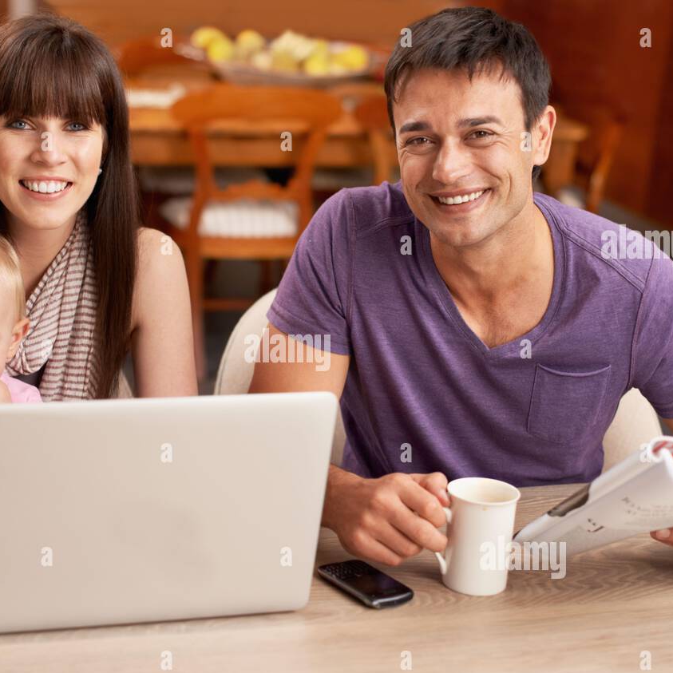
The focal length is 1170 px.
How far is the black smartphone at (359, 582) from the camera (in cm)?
127.1
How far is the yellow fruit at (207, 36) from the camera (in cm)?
457.4
